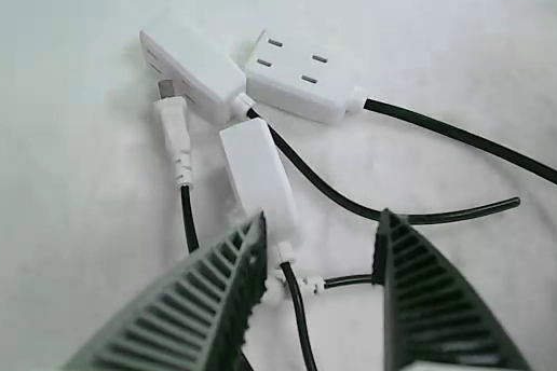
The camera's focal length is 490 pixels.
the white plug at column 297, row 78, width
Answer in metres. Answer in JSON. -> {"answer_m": 0.03}
